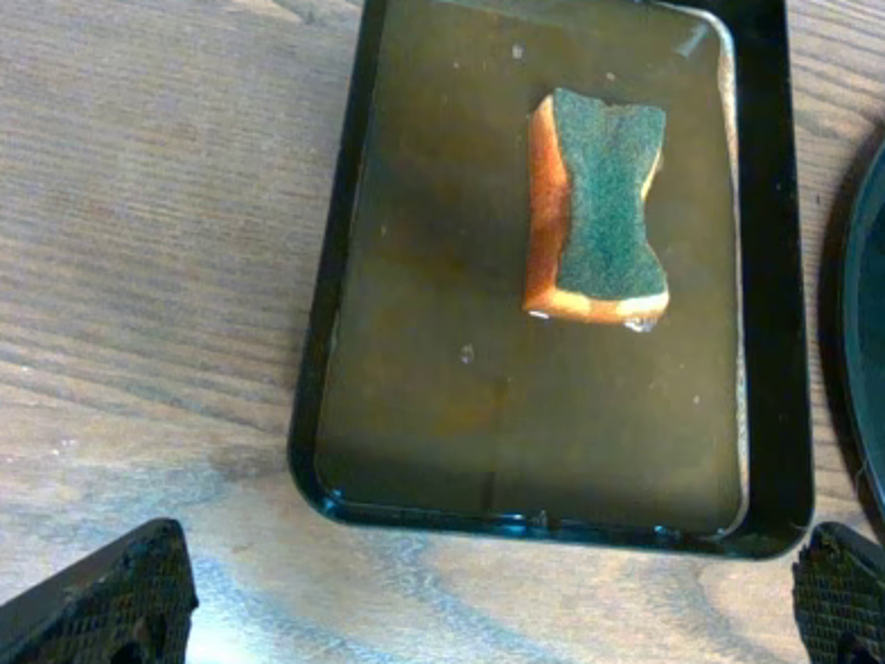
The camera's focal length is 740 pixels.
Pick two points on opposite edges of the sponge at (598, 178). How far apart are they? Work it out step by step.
Actual size ≈ 9.2 cm
Endpoints: (595, 320), (601, 101)
Apparent size = √((601 − 595)² + (320 − 101)²) = 219 px
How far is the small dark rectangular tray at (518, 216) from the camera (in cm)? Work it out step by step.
Actual size ≈ 18.9 cm
Endpoints: (333, 200), (798, 241)
Apparent size = √((798 − 333)² + (241 − 200)²) = 467 px
Depth = focal length × actual size / apparent size = 740 × 18.9 / 467 = 29.9 cm
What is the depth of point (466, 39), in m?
0.333
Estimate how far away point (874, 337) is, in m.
0.329
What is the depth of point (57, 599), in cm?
7.0
